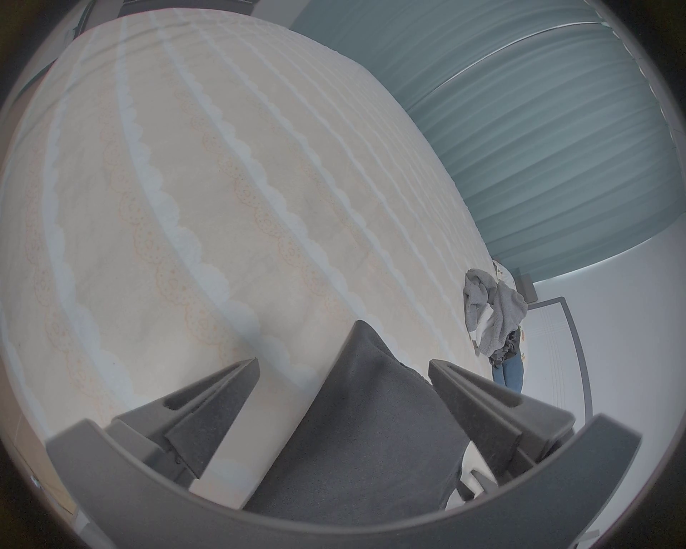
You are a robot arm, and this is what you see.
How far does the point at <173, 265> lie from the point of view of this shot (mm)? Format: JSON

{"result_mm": 84}

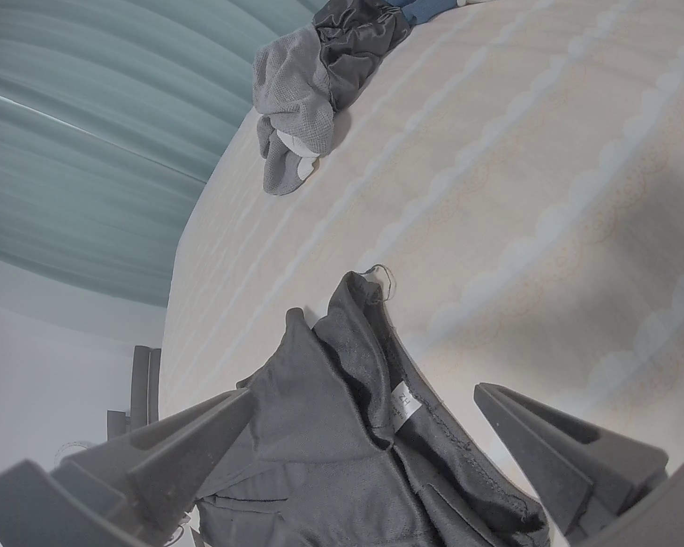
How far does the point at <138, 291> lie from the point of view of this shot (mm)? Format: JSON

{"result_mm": 1998}

